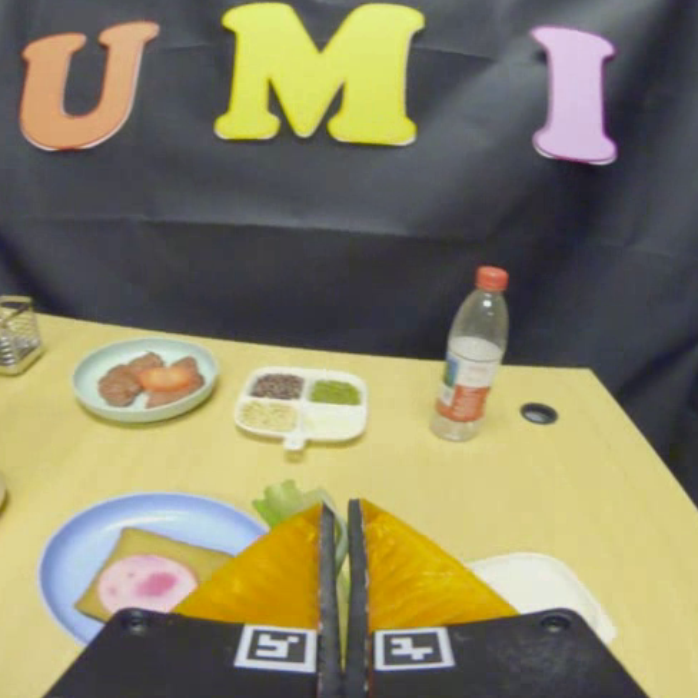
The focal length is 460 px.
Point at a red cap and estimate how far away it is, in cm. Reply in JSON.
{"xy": [491, 281], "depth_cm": 47.4}
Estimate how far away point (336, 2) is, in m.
0.67
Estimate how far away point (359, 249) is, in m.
0.83
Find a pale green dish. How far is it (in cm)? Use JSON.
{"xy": [145, 379], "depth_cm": 56.2}
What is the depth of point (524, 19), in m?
0.66
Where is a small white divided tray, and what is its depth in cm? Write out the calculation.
Pixel: (303, 405)
Edges: (237, 406), (368, 412)
Size in pixels = sqrt((368 - 237)^2 + (412 - 406)^2) = 131 px
Actual size ≈ 16.5 cm
Depth = focal length * actual size / size in pixels = 460 * 16.5 / 131 = 57.9 cm
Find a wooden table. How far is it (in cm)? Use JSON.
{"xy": [578, 495], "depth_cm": 42.8}
